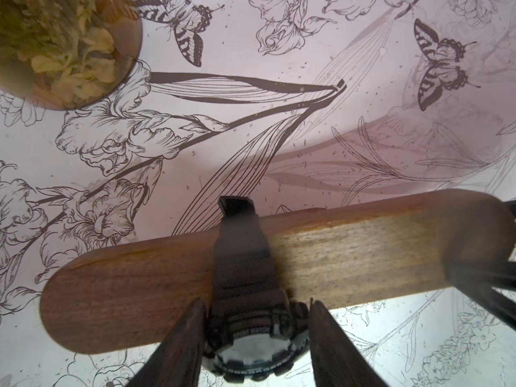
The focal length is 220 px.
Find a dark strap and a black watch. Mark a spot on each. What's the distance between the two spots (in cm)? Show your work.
Dark strap: pixel (245, 273), depth ≈ 9.7 cm
Black watch: pixel (258, 332), depth ≈ 8.6 cm
Gap across the image ≈ 1.9 cm
Depth gap = 9.7 - 8.6 = 1.1 cm
Distance = sqrt(gap across the image^2 + depth gap^2) = sqrt(1.9^2 + 1.1^2) = 2.2 cm
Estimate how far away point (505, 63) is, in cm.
22.1
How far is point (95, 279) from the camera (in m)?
0.108
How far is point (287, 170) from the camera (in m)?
0.204
